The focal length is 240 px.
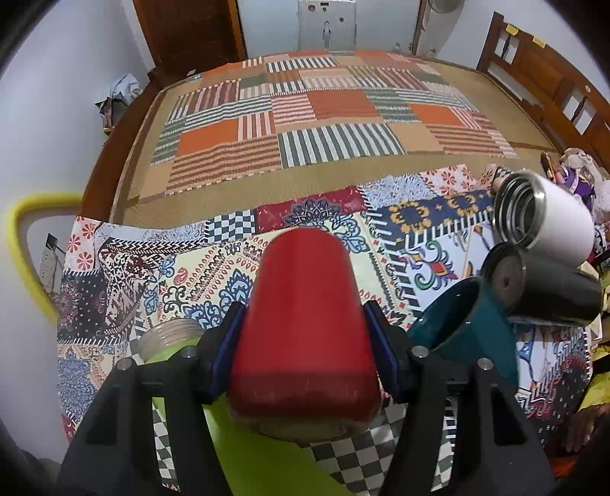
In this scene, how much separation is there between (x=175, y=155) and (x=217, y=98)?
292 millimetres

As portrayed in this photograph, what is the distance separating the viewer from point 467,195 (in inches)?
8.43

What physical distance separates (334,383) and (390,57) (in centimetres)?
127.2

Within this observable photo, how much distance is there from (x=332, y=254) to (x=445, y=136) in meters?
0.634

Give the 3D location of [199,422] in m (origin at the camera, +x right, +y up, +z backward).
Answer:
(-0.029, -0.048, -0.045)

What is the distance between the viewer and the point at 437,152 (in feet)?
1.625

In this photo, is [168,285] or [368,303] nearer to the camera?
[368,303]

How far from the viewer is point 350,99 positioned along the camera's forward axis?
596 millimetres

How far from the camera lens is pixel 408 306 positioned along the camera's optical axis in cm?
16.7

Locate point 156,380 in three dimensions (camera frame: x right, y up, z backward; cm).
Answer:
(-5.1, -4.6, -5.8)

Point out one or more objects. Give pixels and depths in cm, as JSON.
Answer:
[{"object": "red cup", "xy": [305, 324], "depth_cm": 8.4}, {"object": "green bottle", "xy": [168, 340], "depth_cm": 11.3}]

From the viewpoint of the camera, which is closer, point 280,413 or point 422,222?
point 280,413

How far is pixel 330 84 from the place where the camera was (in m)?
0.640

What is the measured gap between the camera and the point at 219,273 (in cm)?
18.9

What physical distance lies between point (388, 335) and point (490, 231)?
0.202m

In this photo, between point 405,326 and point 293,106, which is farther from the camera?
point 293,106

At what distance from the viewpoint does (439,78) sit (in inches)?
28.38

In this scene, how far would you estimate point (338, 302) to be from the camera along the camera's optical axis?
3.83 inches
